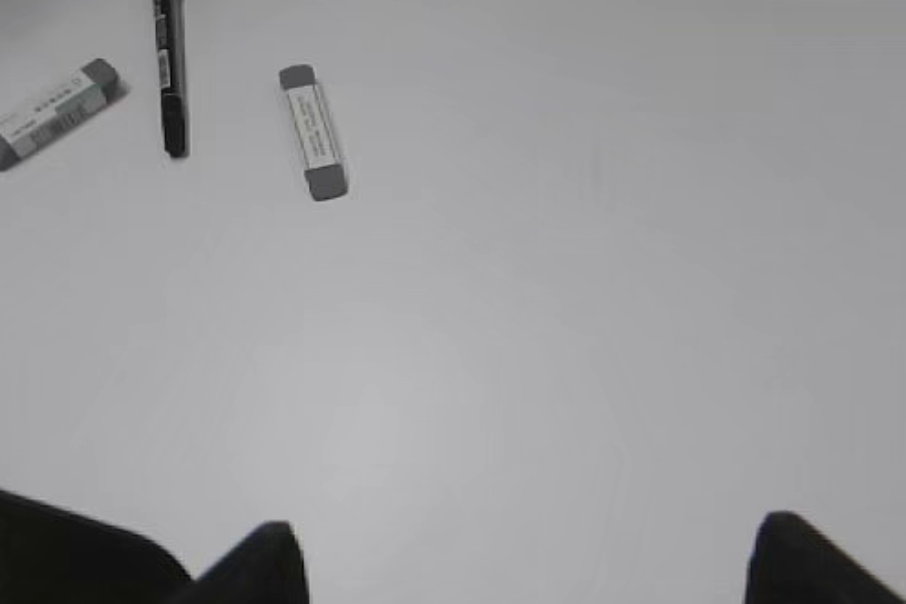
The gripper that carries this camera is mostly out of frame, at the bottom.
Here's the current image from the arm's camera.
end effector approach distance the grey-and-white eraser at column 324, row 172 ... 284 mm
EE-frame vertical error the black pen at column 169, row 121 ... up by 22 mm
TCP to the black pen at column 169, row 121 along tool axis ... 304 mm
